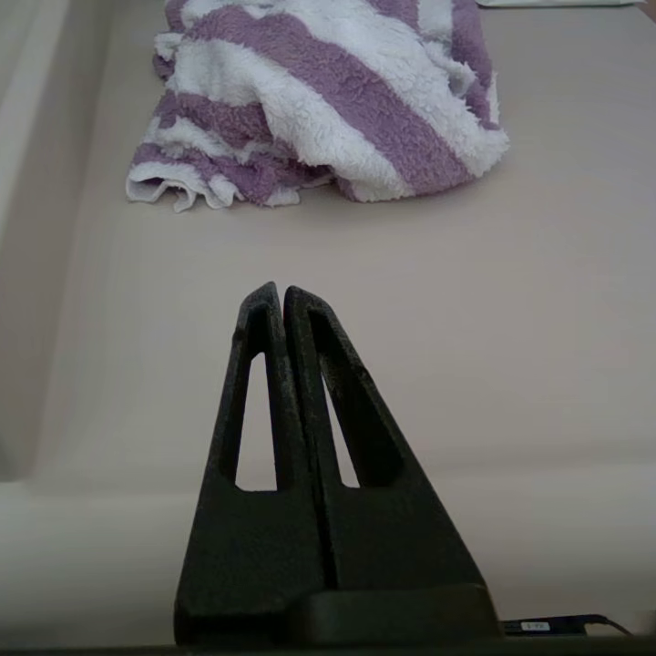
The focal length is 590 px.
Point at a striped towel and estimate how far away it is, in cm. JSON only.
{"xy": [328, 89], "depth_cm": 24.0}
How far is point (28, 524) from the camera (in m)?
0.185
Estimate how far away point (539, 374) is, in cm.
22.5
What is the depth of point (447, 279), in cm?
25.6
